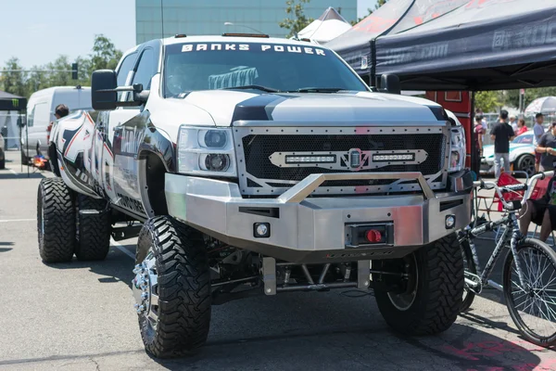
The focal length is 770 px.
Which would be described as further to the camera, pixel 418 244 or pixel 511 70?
pixel 511 70

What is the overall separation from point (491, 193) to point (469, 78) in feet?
20.1

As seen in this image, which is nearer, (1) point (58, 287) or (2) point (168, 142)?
(2) point (168, 142)

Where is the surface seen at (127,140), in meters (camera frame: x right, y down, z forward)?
(-1.16, -0.35, 5.93)

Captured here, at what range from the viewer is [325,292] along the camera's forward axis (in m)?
6.97

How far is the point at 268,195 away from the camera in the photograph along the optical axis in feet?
14.5

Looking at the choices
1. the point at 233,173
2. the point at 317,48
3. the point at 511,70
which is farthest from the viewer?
the point at 511,70

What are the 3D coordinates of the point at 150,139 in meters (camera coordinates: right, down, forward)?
(-0.85, -0.31, 5.13)

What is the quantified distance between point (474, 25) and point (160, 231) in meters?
4.13

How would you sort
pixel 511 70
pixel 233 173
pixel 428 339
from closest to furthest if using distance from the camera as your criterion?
1. pixel 233 173
2. pixel 428 339
3. pixel 511 70

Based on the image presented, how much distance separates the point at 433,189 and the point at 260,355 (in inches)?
61.1

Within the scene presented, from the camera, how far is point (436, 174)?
4.84 meters

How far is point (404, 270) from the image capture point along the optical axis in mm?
5422

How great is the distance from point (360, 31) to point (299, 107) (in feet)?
18.0

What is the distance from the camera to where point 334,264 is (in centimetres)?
515

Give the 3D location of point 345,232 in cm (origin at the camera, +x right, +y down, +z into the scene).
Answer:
(38, 26, 432)

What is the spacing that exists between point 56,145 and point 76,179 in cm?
101

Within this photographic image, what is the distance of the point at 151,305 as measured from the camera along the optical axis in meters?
4.71

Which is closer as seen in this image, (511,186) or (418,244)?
(418,244)

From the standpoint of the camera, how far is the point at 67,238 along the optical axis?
26.6ft

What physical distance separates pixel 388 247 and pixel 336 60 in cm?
239

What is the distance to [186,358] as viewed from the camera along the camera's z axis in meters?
4.94

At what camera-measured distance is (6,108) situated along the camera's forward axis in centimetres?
2383
